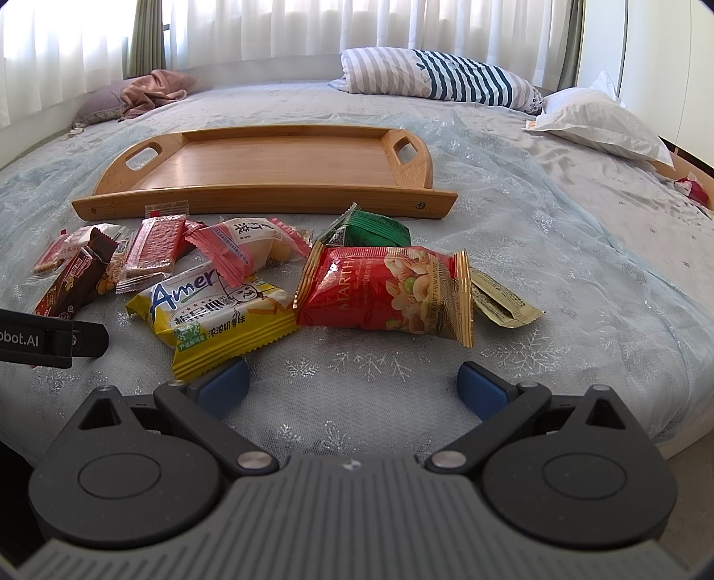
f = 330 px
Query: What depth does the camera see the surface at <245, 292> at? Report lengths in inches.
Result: 6.6 in, roughly.
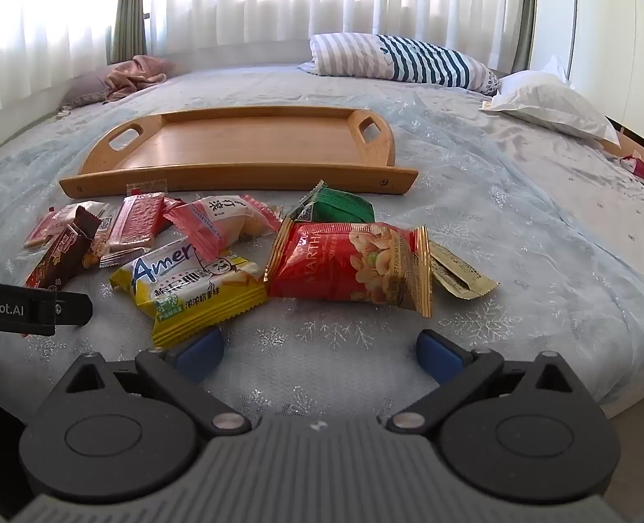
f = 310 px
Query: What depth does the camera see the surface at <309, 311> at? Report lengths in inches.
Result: 6.4 in, roughly.
